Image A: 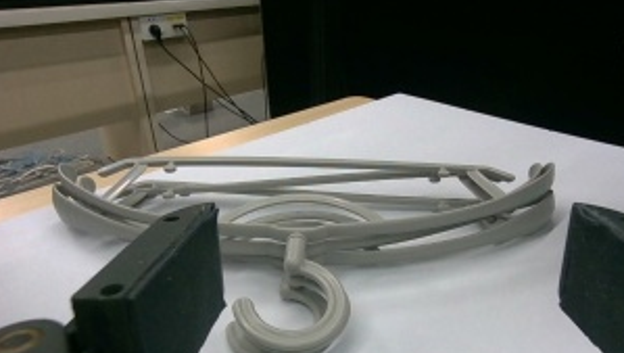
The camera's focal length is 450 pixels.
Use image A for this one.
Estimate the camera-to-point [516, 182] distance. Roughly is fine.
roughly 0.43 metres
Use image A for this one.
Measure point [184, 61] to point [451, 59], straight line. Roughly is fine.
roughly 1.00 metres
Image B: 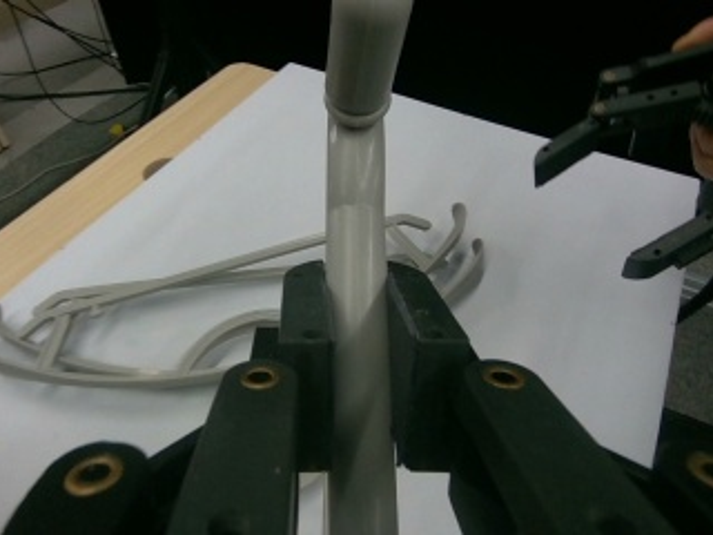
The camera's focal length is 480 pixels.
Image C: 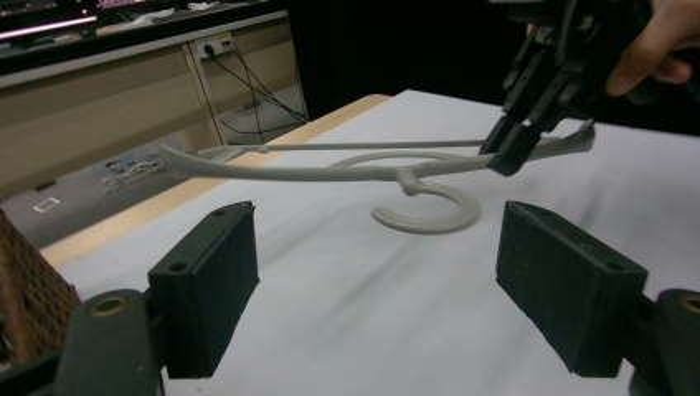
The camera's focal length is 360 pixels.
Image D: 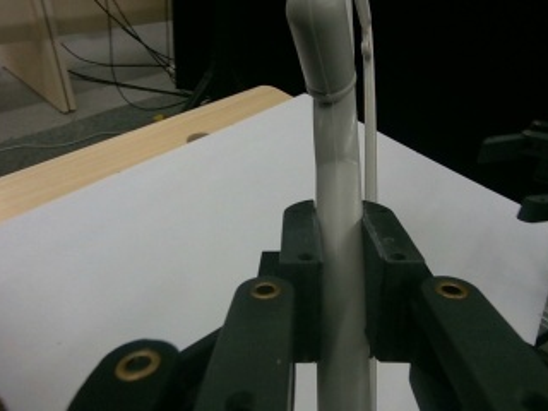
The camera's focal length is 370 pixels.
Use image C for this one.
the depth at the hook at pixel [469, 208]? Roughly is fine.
roughly 0.38 metres
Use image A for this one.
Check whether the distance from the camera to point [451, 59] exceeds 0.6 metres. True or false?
true
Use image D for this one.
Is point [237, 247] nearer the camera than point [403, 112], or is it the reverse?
point [237, 247]
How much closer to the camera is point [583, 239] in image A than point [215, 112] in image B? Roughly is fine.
0.51 metres
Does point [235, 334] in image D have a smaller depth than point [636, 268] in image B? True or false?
true
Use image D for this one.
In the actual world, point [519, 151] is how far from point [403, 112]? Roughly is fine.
roughly 0.81 metres
